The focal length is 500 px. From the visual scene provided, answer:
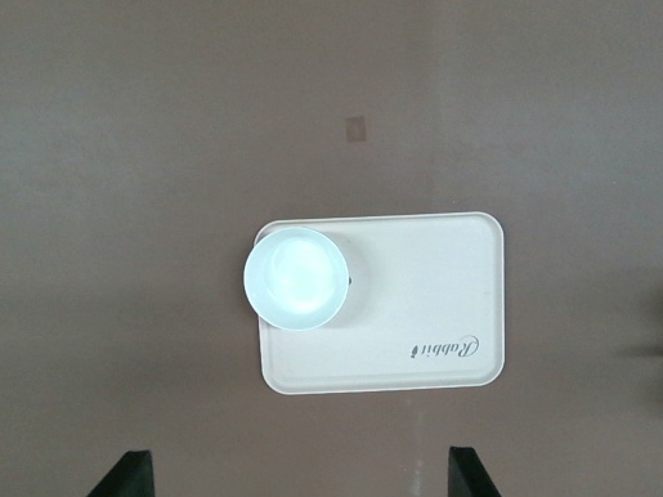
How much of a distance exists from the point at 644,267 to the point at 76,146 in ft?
2.356

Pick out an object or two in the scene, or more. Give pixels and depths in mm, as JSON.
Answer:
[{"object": "tray", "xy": [434, 301], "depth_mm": 621}]

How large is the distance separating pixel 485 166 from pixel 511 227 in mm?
81

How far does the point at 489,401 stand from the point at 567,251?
0.698 ft

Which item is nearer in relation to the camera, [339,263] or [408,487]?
[339,263]

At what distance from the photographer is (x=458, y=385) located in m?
0.629

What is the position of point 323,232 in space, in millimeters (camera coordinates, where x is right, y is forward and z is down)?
(-9, 615, -19)

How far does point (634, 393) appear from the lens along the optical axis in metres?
0.631

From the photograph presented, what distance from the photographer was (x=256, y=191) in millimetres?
613

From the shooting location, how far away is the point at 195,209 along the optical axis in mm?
615

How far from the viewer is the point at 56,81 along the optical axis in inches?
23.79

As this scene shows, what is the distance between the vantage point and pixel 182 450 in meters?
0.637

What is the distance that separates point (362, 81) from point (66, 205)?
15.41 inches

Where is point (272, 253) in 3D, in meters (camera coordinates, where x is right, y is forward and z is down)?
(-0.069, 0.588, 0.006)

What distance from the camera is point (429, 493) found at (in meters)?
0.641

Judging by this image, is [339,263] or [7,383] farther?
[7,383]

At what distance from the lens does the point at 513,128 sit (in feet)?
1.991
